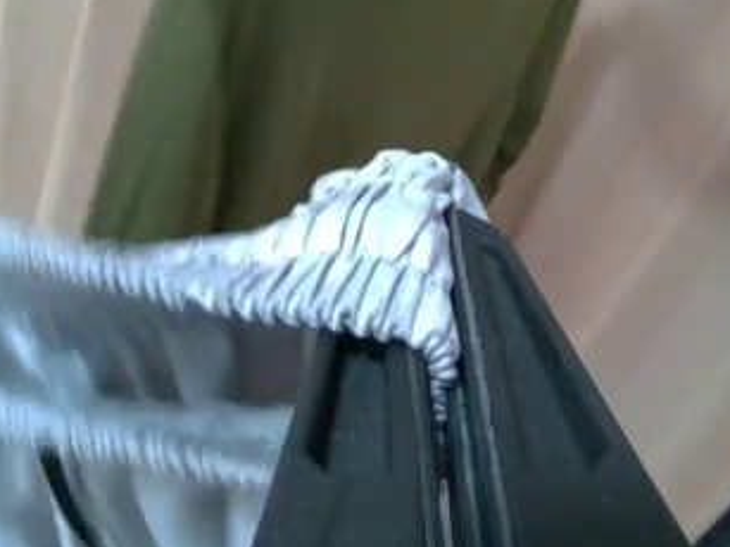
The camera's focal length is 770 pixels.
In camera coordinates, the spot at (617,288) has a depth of 68.9 cm.
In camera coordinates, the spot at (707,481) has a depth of 70.7 cm.
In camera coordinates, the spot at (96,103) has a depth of 86.2 cm.
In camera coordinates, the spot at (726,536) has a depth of 63.0 cm.
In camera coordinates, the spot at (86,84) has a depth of 84.9 cm.
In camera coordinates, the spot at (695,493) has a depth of 71.8 cm.
